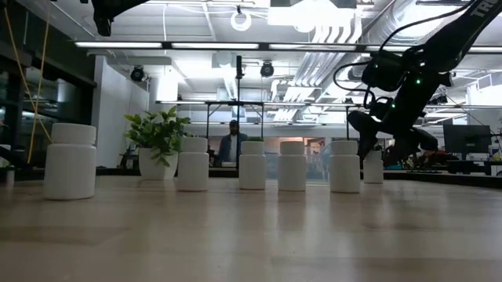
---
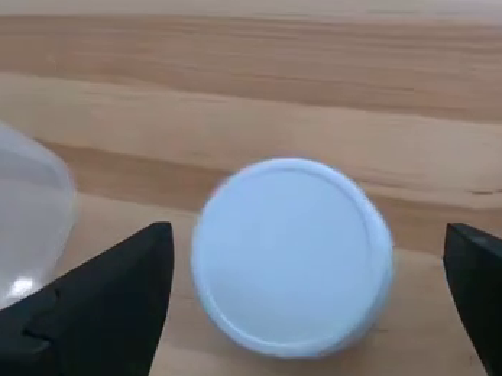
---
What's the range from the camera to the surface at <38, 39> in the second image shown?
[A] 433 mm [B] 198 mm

[B]

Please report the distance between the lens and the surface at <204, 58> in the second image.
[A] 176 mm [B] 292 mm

[A]

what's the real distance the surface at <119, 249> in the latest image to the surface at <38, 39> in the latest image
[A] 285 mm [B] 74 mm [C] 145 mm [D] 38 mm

[C]

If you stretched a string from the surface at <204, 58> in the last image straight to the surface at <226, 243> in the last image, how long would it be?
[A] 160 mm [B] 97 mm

[B]

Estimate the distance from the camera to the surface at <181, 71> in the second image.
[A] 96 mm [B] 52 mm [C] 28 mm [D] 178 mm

[D]

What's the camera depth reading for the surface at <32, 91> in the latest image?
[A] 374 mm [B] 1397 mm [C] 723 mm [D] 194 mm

[D]

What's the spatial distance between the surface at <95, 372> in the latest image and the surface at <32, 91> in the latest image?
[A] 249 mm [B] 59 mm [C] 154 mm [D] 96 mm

[C]

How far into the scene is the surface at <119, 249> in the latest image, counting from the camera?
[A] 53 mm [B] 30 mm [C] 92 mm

[C]

